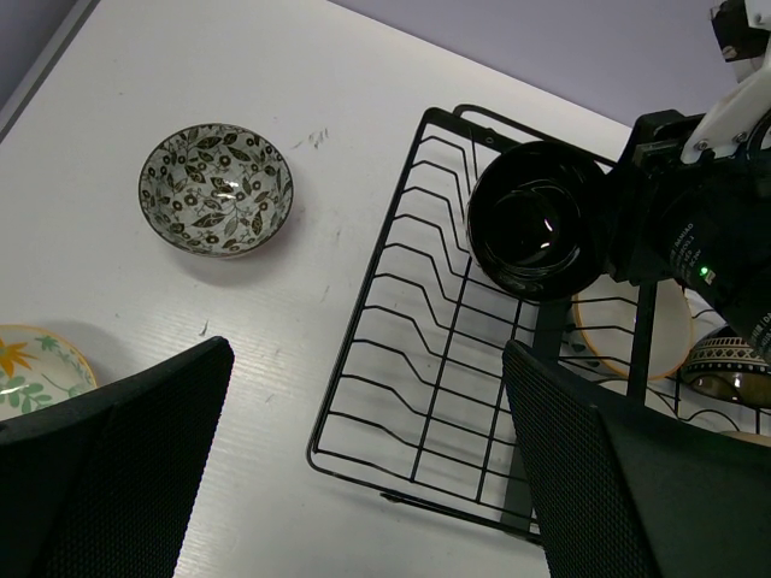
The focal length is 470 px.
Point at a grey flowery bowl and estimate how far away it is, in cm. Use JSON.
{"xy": [215, 183], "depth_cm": 41.9}
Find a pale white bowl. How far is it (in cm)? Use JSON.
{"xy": [672, 331], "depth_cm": 41.4}
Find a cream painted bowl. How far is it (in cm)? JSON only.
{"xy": [43, 372], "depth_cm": 34.7}
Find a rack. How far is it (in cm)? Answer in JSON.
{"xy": [413, 426], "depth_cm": 40.9}
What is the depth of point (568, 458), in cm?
9.7
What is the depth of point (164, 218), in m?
0.38
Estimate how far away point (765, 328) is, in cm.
19.5
